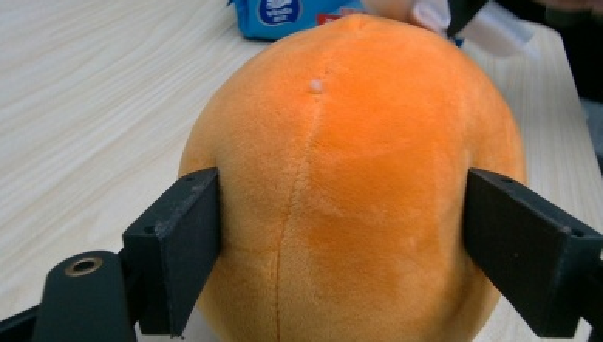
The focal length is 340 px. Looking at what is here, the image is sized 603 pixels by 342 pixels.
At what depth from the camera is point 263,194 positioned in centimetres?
7.8

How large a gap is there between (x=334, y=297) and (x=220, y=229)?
3.3cm

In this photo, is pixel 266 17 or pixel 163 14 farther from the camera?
pixel 163 14

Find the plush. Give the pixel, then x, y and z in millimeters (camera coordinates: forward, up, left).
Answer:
(348,172), at (74, 0, -10)

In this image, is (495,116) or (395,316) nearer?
(395,316)

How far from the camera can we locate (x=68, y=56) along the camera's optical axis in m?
0.26

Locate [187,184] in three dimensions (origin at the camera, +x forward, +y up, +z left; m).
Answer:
(0.080, -0.003, 0.027)

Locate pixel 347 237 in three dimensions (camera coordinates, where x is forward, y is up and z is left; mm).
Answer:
(73, -14, -10)

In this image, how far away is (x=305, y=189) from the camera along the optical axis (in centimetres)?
7.5

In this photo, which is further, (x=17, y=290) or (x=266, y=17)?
(x=266, y=17)

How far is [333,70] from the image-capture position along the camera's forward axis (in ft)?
0.28

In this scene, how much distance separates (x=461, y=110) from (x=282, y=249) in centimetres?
5.7

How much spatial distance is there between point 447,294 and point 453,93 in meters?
0.05

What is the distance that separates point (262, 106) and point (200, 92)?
173mm

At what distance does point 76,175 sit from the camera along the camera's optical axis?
0.18 metres

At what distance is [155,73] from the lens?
25.2 cm

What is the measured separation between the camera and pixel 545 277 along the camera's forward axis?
2.45 inches

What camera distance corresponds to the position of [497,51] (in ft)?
0.50
